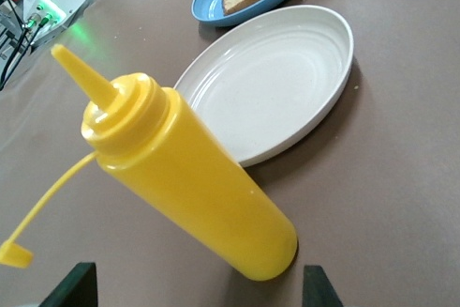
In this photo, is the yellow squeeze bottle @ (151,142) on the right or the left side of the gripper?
left
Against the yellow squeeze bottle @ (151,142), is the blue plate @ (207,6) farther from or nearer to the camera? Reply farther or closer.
farther
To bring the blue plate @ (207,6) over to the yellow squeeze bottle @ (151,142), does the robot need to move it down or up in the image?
down
